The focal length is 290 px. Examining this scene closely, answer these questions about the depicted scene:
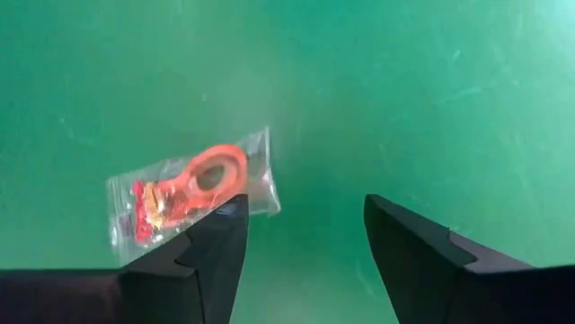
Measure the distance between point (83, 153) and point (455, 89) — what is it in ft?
0.54

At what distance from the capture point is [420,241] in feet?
0.24

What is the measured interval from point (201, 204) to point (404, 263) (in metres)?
0.08

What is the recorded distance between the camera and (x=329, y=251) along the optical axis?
0.394 ft

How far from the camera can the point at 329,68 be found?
0.416 feet

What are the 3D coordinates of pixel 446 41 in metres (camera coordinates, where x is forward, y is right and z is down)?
(0.126, 0.069, -0.052)

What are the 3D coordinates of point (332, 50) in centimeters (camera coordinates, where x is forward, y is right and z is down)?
(12.8, 2.0, -4.8)

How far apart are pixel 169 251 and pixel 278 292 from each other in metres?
0.07

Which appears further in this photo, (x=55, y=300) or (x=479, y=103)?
(x=479, y=103)

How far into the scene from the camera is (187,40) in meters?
0.13

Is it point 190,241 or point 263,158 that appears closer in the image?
point 190,241

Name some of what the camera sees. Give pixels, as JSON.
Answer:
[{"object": "clear-pinkish candy", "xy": [194, 194]}]

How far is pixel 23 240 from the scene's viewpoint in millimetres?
125

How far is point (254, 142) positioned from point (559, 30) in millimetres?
139

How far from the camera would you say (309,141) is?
4.90 inches

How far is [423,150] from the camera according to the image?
0.12m

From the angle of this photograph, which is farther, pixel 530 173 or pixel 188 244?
pixel 530 173

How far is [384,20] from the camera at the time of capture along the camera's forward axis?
0.13 m
